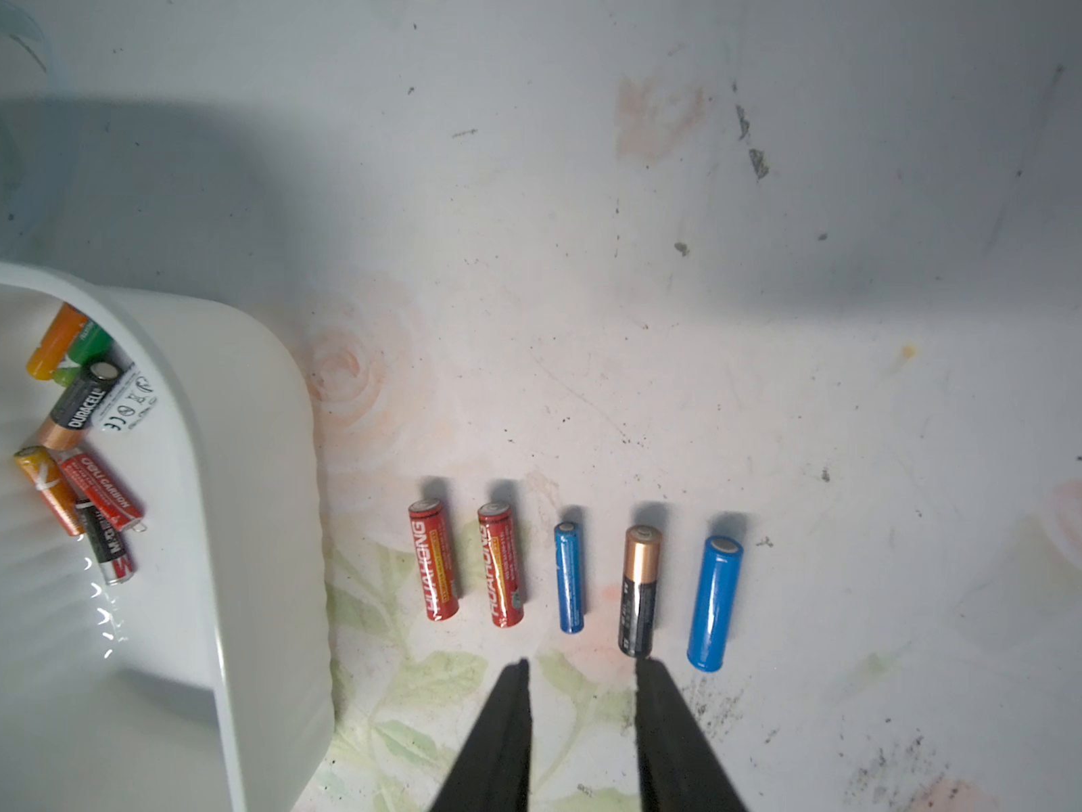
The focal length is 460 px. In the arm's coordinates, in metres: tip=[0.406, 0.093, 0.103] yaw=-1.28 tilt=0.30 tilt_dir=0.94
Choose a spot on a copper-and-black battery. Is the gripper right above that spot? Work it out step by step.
Copper-and-black battery: pixel (644, 539)
Where the gripper would land: (611, 498)
Offset right in the image ≈ 0.014 m
Offset up in the image ≈ -0.010 m
Image right, in the arm's axes = (cos(yaw), sin(yaw)) = (cos(-1.28), sin(-1.28)) = (0.287, -0.958)
Image up, in the arm's axes = (-sin(yaw), cos(yaw)) = (0.958, 0.287)
Move = offset right × image right + offset up × image up = 0.014 × (0.287, -0.958) + (-0.010) × (0.958, 0.287) = (-0.006, -0.016) m
Target = tip + move = (0.406, 0.093) + (-0.006, -0.016) = (0.400, 0.077) m
Length of the move = √((-0.006)² + (-0.016)²) = 0.017 m
Lined up (within 0.02 m)? 0.017 < 0.02, so yes
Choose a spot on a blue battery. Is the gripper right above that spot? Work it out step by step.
Blue battery: pixel (721, 565)
Where the gripper would land: (611, 498)
Offset right in the image ≈ 0.042 m
Offset up in the image ≈ -0.017 m
Image right, in the arm's axes = (cos(yaw), sin(yaw)) = (cos(-1.28), sin(-1.28)) = (0.287, -0.958)
Image up, in the arm's axes = (-sin(yaw), cos(yaw)) = (0.958, 0.287)
Move = offset right × image right + offset up × image up = 0.042 × (0.287, -0.958) + (-0.017) × (0.958, 0.287) = (-0.004, -0.045) m
Target = tip + move = (0.406, 0.093) + (-0.004, -0.045) = (0.402, 0.048) m
Length of the move = √((-0.004)² + (-0.045)²) = 0.045 m
Lined up (within 0.02 m)? 0.045 ≥ 0.02, so no
